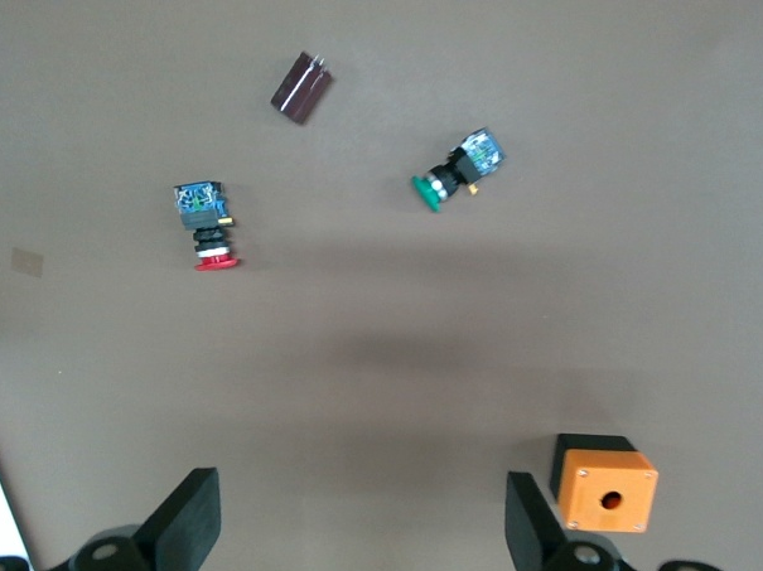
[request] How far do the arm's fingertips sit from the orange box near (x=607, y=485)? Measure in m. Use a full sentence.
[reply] Measured from the fingertips, the orange box near (x=607, y=485) is 0.384 m away.
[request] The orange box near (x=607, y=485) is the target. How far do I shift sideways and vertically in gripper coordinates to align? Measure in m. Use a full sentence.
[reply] To center the orange box near (x=607, y=485) on the tool axis, the gripper moves 0.213 m right and 0.148 m down.
